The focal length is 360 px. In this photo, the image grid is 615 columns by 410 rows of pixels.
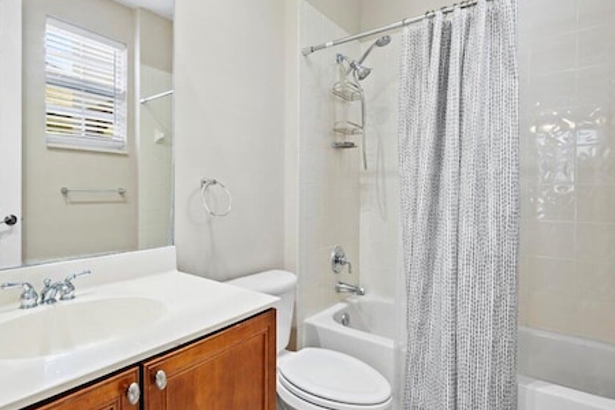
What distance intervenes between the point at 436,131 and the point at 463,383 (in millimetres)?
1027

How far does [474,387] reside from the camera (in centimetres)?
153

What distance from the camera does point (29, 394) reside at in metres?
0.54

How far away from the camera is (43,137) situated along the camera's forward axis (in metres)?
0.99

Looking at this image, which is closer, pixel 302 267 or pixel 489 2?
pixel 489 2

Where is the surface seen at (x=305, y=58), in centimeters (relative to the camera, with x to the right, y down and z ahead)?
(-2, -82, 196)

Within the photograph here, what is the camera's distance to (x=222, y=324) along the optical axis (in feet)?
2.96

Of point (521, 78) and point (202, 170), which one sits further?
point (521, 78)

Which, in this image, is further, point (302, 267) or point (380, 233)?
point (380, 233)

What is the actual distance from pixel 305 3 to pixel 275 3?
182 mm

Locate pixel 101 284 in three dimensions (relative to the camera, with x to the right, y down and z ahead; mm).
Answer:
(-688, 264, 1133)

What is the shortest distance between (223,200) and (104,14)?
866 mm

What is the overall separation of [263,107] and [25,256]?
124 cm

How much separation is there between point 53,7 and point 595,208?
8.06 feet

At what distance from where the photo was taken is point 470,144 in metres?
1.56

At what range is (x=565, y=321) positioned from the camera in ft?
6.68

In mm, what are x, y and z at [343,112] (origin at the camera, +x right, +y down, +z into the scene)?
(218, -607, 2357)

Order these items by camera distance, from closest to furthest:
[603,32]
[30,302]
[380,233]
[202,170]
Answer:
1. [30,302]
2. [202,170]
3. [603,32]
4. [380,233]

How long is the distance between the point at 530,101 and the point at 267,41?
1440mm

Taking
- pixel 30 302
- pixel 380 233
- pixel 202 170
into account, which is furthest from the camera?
pixel 380 233

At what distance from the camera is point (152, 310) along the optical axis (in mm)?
1015

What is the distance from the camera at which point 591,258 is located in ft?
6.46

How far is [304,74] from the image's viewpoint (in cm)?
198
